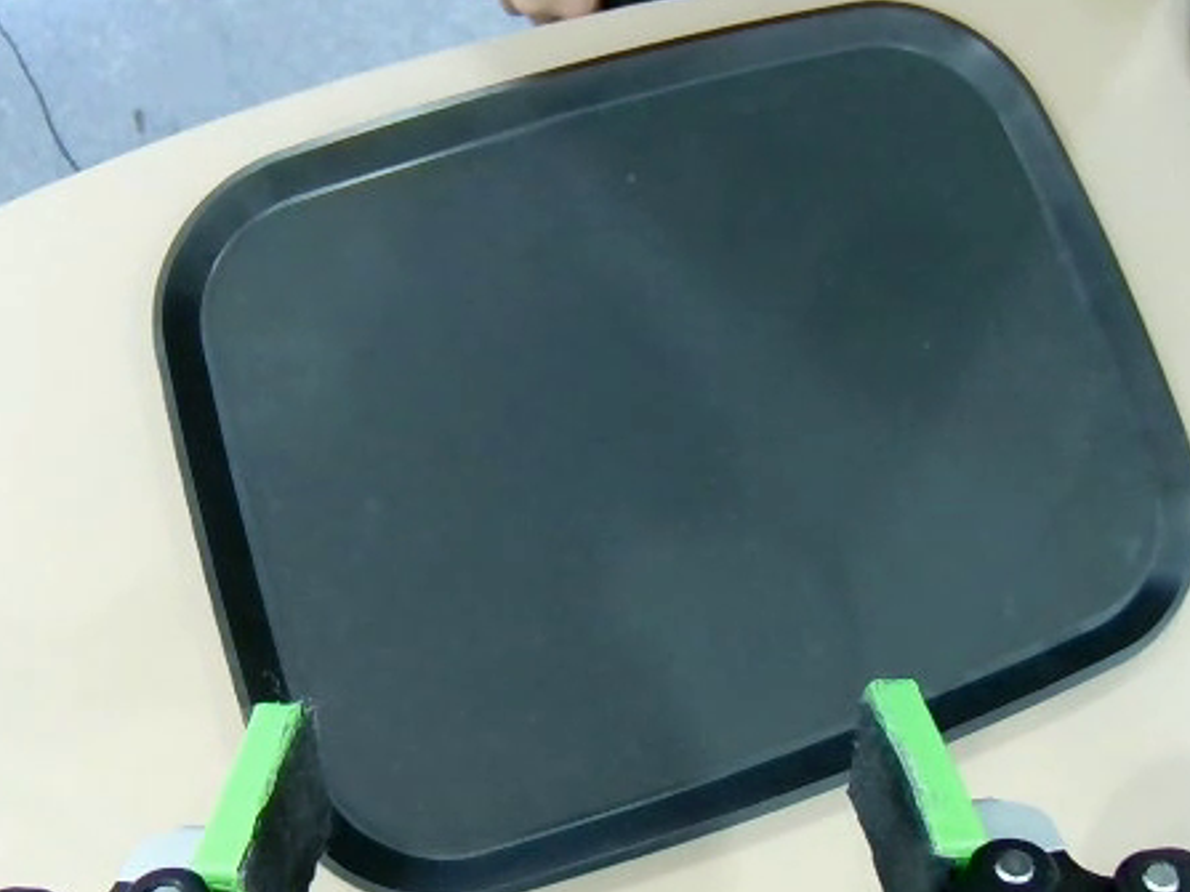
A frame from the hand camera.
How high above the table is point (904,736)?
19.3 cm
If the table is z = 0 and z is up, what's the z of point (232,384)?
0.0 cm
